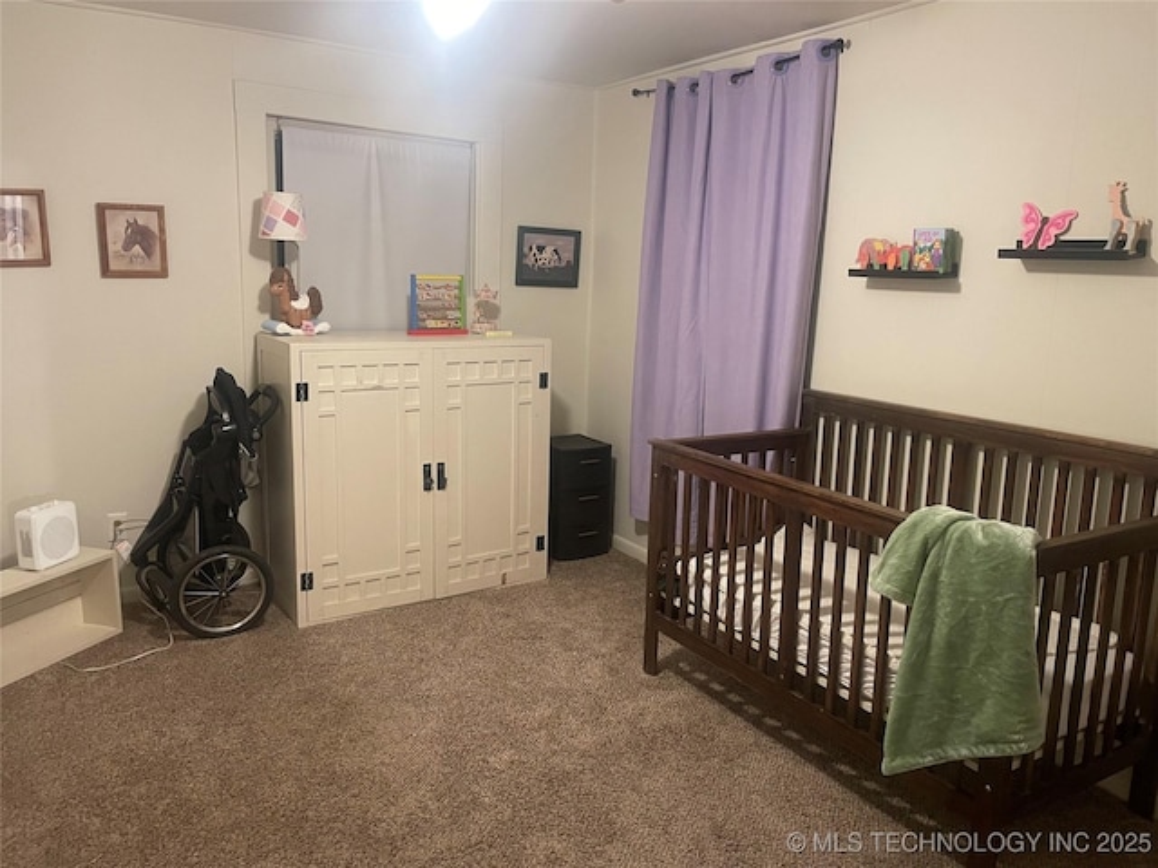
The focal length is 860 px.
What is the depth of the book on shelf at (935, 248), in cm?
269.7
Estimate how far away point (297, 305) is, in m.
3.436
